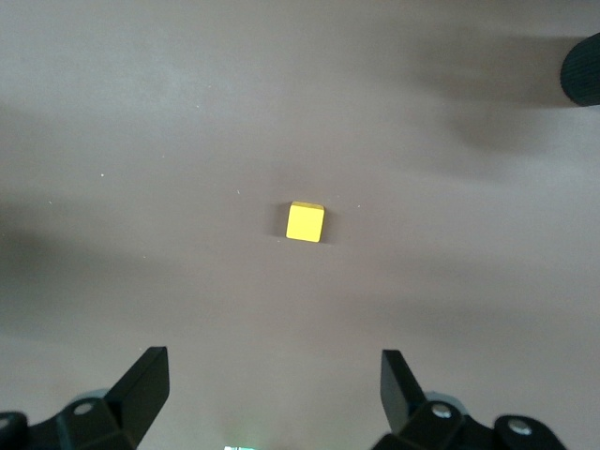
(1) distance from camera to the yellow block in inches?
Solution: 20.7
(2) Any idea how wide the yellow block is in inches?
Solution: 1.9
